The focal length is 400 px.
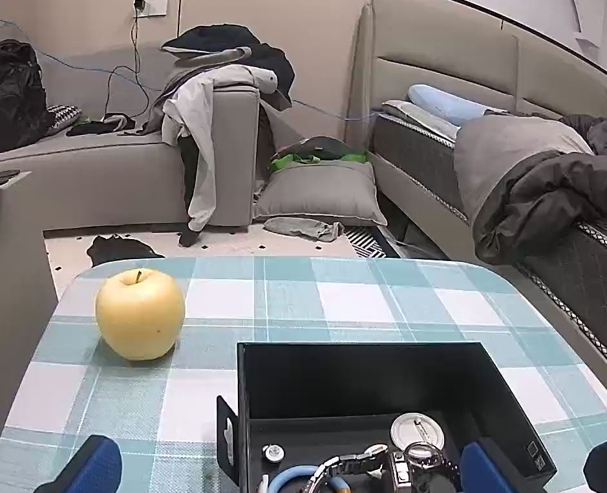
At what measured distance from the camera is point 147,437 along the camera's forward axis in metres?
0.234

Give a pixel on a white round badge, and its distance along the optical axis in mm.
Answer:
[419,429], 262 mm

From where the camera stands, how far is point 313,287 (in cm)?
44.2

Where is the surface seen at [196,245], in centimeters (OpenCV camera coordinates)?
(-35.1, -1.1, 128.2)

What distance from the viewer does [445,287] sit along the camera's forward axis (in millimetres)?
482

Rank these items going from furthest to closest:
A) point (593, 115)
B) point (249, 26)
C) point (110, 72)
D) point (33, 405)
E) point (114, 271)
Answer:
point (593, 115)
point (249, 26)
point (110, 72)
point (114, 271)
point (33, 405)

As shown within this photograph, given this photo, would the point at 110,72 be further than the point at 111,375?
Yes

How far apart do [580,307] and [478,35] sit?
1.678 meters

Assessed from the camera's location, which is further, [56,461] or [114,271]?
[114,271]

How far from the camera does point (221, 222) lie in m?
1.349

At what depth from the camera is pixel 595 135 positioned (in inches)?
45.23

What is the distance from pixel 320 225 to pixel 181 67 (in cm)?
76.3

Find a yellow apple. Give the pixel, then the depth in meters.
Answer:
[141,314], 0.272 meters

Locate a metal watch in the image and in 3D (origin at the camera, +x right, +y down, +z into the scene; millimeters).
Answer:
(354, 466), at (32, 130, 210)

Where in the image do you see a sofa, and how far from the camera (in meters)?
[108, 175], 1.188 meters

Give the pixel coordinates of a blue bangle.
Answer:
[281, 481]

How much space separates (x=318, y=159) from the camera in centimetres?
159.8

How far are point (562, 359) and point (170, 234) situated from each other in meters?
1.240

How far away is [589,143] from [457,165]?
27.70 inches

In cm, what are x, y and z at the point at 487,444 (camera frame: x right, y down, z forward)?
(5.1, 5.1, 9.0)

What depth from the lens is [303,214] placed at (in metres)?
1.440

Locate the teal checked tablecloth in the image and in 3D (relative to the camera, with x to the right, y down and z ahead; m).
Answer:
(354,298), at (0.056, 0.056, 0.430)

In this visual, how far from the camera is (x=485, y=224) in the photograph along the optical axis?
80.7cm
